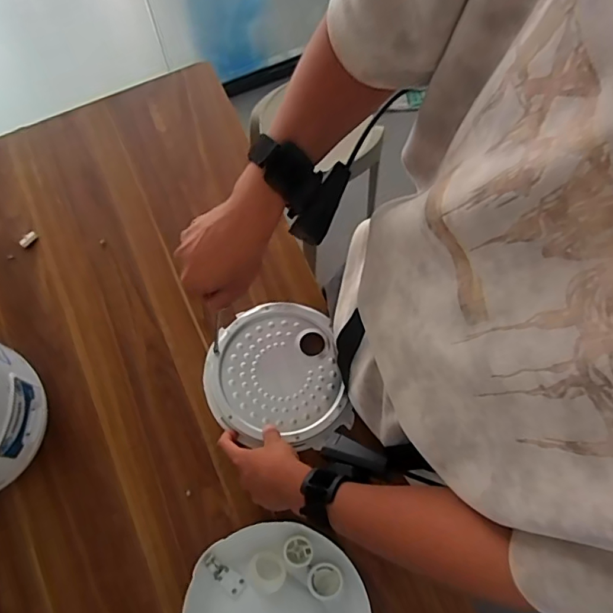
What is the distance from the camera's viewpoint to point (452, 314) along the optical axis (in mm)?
318

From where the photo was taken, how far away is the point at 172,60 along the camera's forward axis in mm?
1621

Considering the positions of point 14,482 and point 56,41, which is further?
point 56,41

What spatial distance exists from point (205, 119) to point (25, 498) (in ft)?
1.991

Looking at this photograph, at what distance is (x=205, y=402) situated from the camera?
0.614 m

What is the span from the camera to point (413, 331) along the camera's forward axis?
0.351m

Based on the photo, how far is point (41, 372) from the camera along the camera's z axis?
24.22 inches

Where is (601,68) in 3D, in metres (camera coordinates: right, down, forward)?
(0.117, -0.092, 0.216)

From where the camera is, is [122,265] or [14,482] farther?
[122,265]

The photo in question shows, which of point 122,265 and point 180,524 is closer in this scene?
point 180,524

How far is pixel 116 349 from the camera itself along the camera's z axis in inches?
24.97

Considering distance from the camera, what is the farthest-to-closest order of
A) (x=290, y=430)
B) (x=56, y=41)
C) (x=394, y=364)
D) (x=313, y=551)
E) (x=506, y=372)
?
(x=56, y=41)
(x=290, y=430)
(x=313, y=551)
(x=394, y=364)
(x=506, y=372)

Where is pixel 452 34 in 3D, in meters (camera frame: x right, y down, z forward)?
(0.091, -0.168, 0.342)

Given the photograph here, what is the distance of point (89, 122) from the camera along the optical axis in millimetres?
773

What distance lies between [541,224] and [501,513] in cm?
17.4

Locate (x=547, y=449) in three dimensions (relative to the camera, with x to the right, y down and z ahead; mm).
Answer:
(137, 84, 268)

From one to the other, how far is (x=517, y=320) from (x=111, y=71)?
1641mm

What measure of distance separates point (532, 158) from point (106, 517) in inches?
22.86

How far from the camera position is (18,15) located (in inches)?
52.77

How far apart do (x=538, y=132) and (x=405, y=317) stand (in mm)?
149

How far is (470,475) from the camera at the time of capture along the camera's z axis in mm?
320

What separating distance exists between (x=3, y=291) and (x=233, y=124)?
1.399 feet

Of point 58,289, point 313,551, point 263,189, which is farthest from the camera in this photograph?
point 58,289
